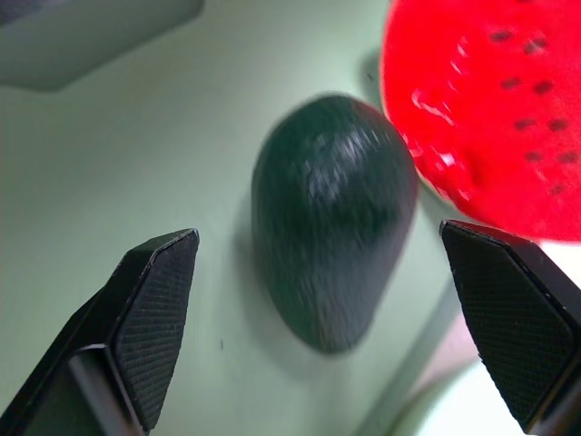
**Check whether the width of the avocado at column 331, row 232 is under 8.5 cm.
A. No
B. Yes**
B. Yes

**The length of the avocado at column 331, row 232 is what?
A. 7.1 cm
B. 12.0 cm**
A. 7.1 cm

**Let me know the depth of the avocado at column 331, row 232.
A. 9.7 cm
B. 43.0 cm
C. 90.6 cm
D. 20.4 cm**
A. 9.7 cm

